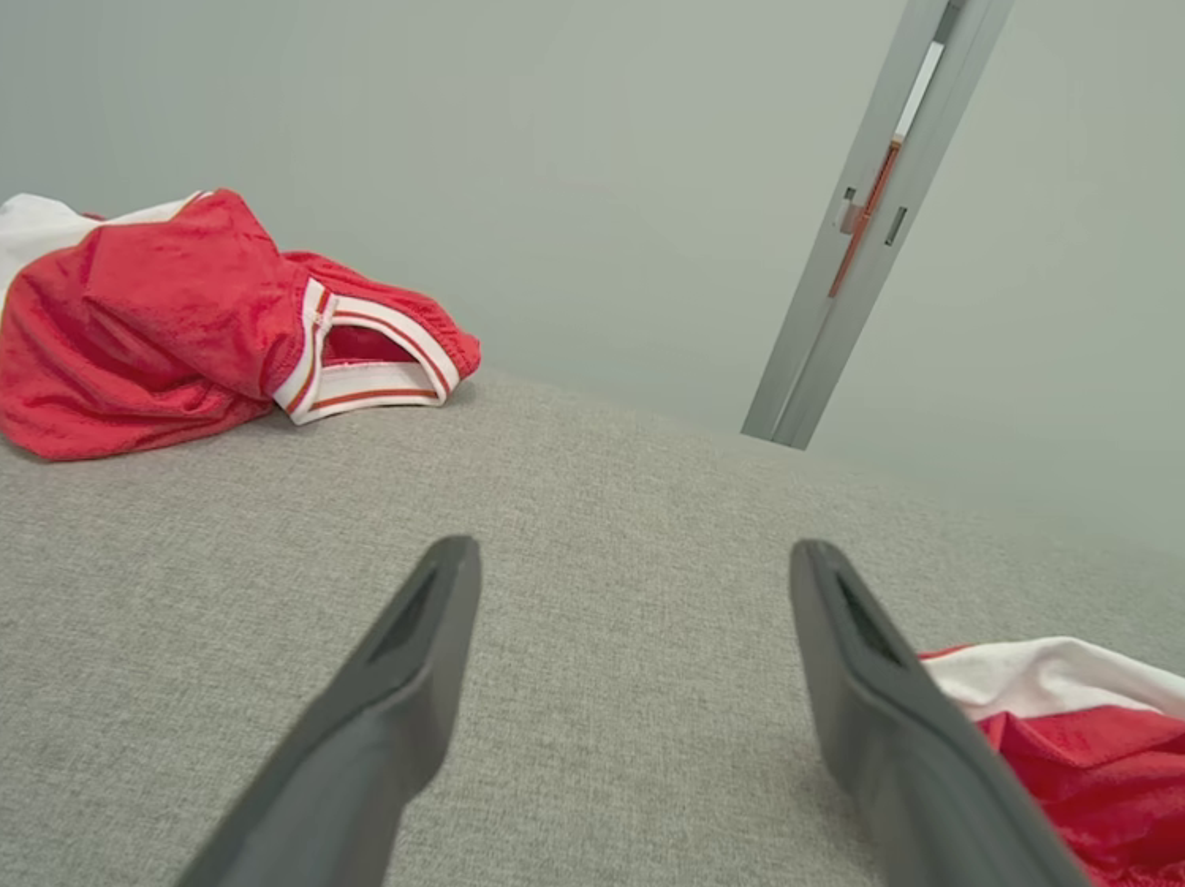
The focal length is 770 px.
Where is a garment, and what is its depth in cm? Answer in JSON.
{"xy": [128, 331], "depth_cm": 29.6}
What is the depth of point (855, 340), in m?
0.764
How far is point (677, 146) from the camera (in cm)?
67.9
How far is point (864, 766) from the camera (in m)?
0.079
